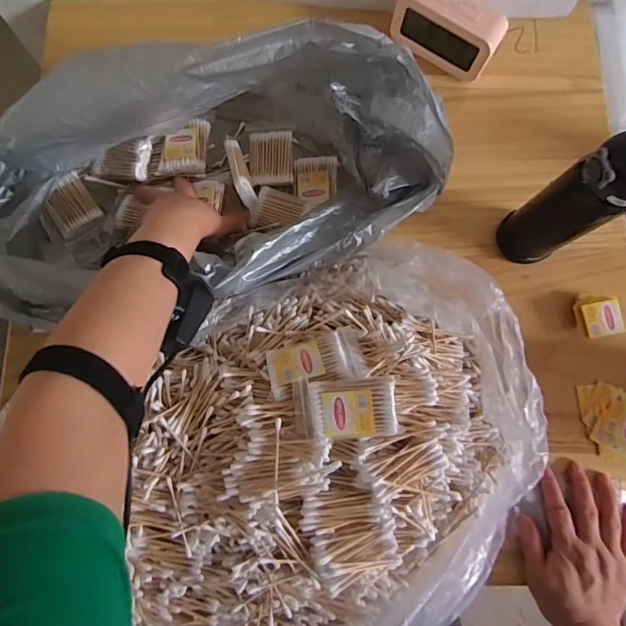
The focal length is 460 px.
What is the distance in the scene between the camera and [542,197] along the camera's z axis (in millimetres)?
525

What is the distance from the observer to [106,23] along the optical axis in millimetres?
624

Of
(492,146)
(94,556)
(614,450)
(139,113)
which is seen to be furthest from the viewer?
(492,146)

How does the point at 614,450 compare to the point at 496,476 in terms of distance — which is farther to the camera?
the point at 614,450

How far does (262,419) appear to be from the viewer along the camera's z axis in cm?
43.3

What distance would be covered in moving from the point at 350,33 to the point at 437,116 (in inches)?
4.68

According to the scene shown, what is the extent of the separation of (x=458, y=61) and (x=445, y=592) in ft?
2.030

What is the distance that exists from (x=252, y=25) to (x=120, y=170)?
0.305 meters

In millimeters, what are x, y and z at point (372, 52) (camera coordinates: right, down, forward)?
(59, -260, 451)

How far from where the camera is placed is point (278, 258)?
48.1cm

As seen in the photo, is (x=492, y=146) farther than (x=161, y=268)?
Yes

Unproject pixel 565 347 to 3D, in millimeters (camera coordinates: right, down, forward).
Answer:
(306, 41, 581)

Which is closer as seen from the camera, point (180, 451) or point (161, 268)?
point (161, 268)

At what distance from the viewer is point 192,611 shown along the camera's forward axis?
1.429 ft

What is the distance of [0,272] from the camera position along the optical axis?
0.428 meters

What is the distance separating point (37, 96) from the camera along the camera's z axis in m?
0.433

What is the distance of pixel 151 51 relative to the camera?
1.351 feet

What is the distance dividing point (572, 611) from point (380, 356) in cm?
32.3

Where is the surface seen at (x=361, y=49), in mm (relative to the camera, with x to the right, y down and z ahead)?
(48, -264, 450)

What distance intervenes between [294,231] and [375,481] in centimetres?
24.9

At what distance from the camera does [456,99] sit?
63.9cm

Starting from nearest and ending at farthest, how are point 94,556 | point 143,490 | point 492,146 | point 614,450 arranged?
1. point 94,556
2. point 143,490
3. point 614,450
4. point 492,146

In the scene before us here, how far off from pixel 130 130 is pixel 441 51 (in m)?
0.422
